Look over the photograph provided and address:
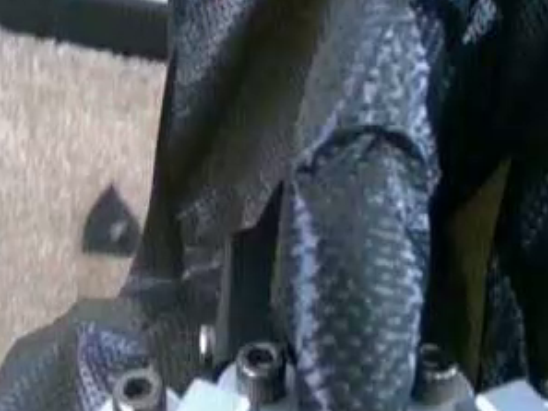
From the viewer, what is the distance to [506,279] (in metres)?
0.128

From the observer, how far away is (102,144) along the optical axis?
49.5 centimetres

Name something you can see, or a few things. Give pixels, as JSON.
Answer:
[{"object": "bag", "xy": [357, 271]}]

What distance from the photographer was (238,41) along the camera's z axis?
126mm

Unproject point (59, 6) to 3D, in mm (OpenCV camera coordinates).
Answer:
(-175, -122, 488)

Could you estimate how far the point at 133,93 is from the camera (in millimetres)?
527

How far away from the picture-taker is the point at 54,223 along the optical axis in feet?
1.486

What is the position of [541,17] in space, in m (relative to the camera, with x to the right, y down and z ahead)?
(0.054, -0.028, 0.122)

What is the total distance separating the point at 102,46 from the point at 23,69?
6.8cm

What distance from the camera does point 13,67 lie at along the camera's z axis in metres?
0.485

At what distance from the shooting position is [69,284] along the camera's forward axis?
440 millimetres

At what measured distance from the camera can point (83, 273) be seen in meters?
0.448
